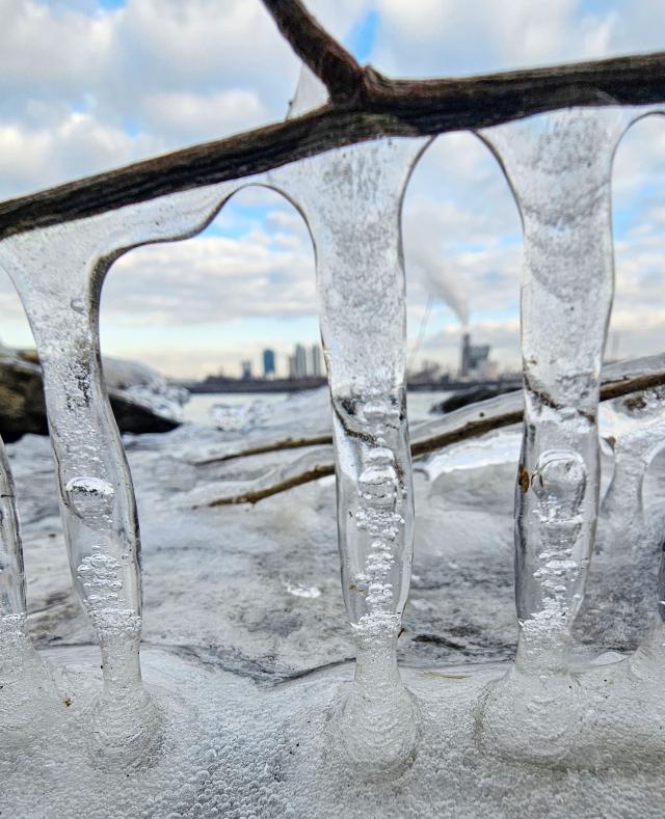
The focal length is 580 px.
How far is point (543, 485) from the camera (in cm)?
15.7
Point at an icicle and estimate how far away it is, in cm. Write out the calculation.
Pixel: (366, 417)
Edges: (314, 101), (381, 770)
Span in pixels = √((381 - 314)² + (770 - 101)²) = 672 px
True span ≈ 18.1 cm
Depth = focal length · true span / span in pixels = 580 · 18.1 / 672 = 15.6 cm
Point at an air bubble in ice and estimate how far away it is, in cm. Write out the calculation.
Pixel: (559, 484)
Edges: (557, 520), (561, 449)
Span in pixels = √((561 - 557)² + (520 - 449)²) = 71 px
True span ≈ 1.9 cm
Depth = focal length · true span / span in pixels = 580 · 1.9 / 71 = 15.5 cm
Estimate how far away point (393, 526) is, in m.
0.16
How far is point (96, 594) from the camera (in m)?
0.18
